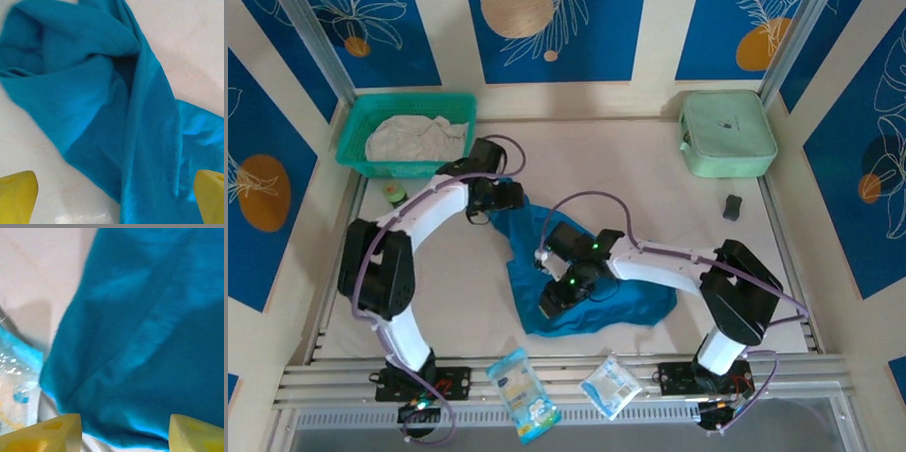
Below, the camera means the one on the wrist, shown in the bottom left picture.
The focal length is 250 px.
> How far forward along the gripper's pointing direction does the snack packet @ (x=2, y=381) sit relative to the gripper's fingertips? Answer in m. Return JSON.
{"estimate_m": 0.103}
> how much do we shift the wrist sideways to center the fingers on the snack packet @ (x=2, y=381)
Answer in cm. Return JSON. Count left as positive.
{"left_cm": 10.7}
